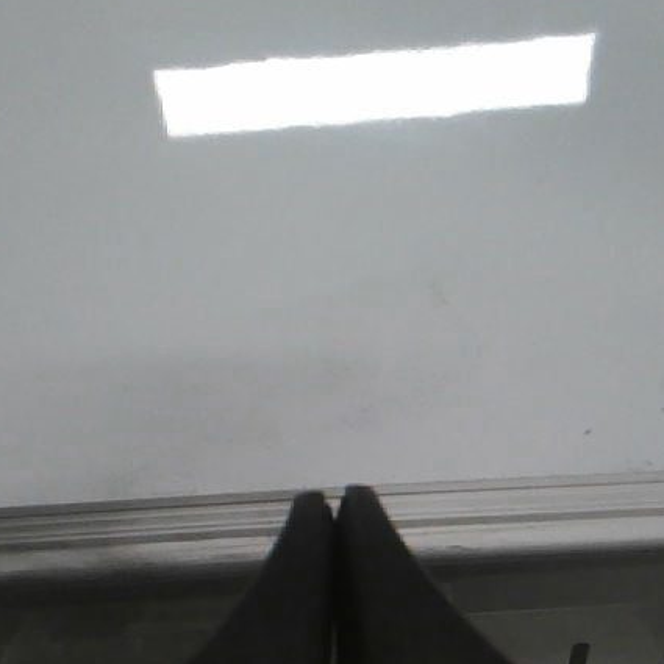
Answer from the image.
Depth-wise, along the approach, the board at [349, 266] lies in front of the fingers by 11.5 cm.
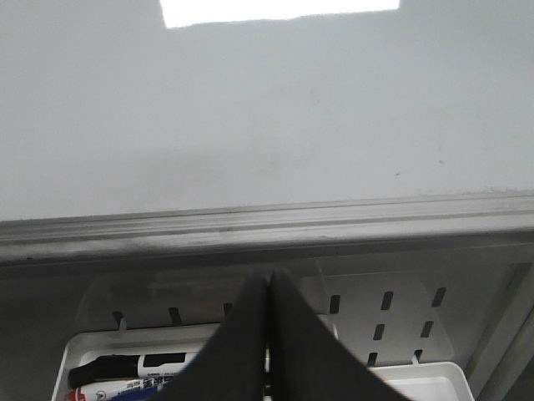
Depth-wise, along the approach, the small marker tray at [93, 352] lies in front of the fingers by 14.9 cm.
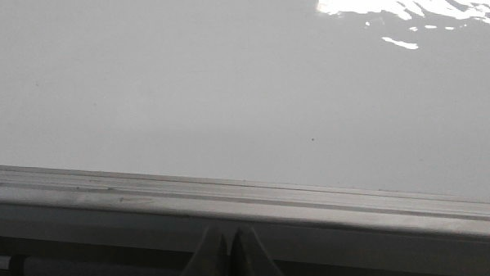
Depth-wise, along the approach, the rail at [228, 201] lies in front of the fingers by 7.6 cm.
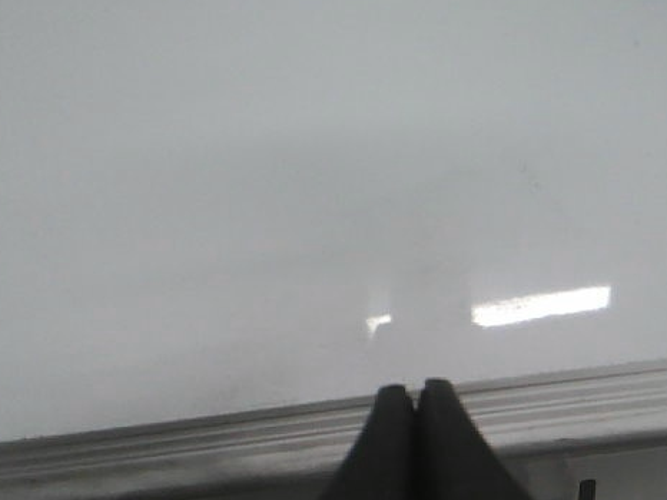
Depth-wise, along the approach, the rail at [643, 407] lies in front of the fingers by 5.5 cm.
